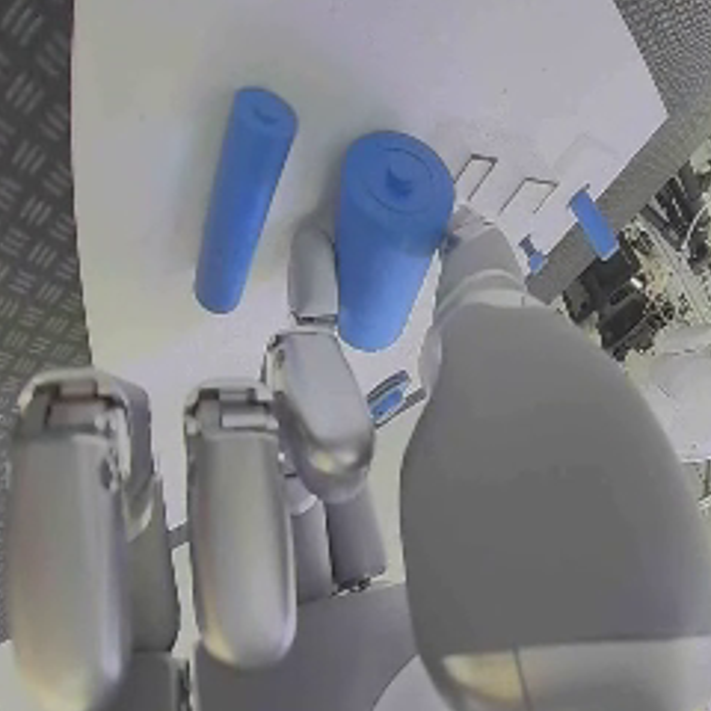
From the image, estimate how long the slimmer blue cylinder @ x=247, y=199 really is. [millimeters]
53 mm
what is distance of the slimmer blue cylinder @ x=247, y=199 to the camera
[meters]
0.087 m
